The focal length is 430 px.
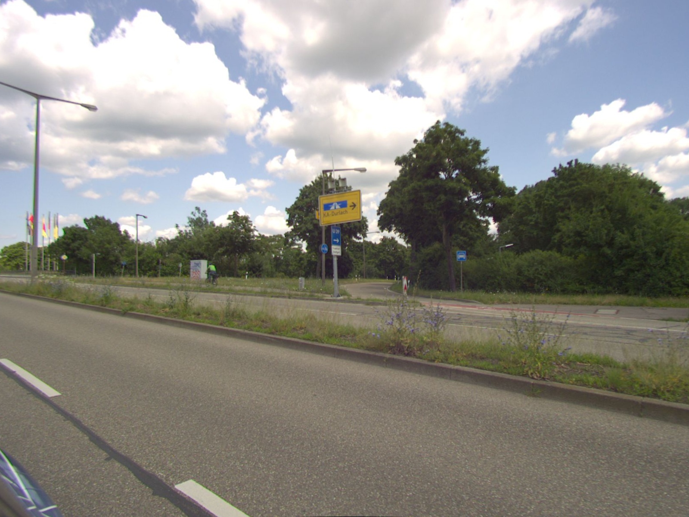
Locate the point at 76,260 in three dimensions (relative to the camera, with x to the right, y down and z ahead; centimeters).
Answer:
(-4322, 30, 7035)

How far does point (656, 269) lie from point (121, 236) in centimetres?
7658

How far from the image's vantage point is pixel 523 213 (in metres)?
42.5

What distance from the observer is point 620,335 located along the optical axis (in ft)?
30.2

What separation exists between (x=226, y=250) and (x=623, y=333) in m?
60.2

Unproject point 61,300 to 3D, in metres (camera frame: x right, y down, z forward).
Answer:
(-11.01, 1.57, 16.98)

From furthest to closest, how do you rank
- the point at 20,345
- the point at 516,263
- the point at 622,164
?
1. the point at 622,164
2. the point at 516,263
3. the point at 20,345

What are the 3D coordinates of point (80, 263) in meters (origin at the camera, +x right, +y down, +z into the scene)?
(-43.15, 0.80, 71.30)

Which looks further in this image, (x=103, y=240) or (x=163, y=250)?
(x=163, y=250)

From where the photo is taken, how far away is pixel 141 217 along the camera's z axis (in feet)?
177

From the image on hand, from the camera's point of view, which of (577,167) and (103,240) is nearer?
(577,167)

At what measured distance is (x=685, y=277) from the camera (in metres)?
20.1

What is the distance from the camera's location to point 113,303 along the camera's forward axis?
1258cm

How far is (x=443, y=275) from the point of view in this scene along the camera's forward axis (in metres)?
35.1

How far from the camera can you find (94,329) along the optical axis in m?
10.1

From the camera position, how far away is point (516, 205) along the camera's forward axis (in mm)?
26460

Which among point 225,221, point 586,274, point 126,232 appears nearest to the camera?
point 586,274

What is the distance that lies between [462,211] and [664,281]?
11899 millimetres

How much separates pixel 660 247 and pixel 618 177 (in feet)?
62.6

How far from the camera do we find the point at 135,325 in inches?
417

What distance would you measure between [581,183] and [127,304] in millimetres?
37115

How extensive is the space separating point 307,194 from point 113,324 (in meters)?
47.5
